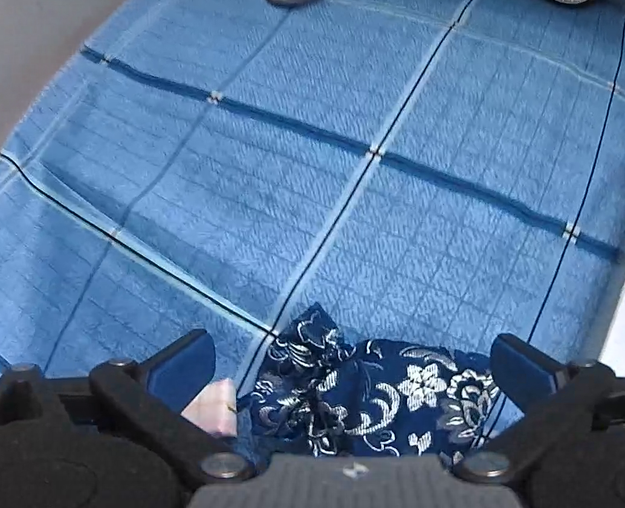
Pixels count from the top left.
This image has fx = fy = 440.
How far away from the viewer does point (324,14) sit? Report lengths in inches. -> 10.9
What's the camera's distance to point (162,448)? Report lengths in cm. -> 6.5
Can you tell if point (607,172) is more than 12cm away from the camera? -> Yes
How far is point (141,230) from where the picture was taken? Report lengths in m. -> 0.243
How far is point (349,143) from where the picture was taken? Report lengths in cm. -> 23.6
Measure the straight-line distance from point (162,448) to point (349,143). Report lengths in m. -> 0.199
